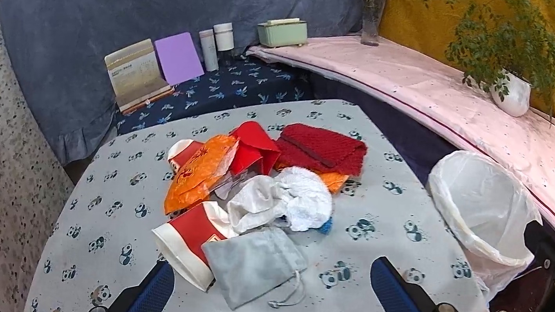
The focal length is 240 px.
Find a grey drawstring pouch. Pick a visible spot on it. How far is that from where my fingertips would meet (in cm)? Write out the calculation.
Where the fingertips would meet: at (270, 252), depth ≈ 13.1 cm
Grey drawstring pouch: at (256, 269), depth ≈ 24.6 cm
Ahead = object depth − fingertip depth = 24.6 − 13.1 = 11.5 cm
Right of the fingertips ≈ -1.5 cm
Down from the fingertips ≈ 4.9 cm
Straight-line distance = √(ahead² + right² + down²) = √(11.5² + (-1.5)² + 4.9²) = 12.6 cm
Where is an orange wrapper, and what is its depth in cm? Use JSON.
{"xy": [195, 177], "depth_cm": 29.1}
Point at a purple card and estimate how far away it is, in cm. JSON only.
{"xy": [178, 57], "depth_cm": 84.5}
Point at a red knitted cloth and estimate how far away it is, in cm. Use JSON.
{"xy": [322, 149], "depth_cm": 34.7}
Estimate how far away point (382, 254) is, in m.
0.256
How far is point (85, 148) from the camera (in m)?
0.754
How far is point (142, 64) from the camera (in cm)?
77.3
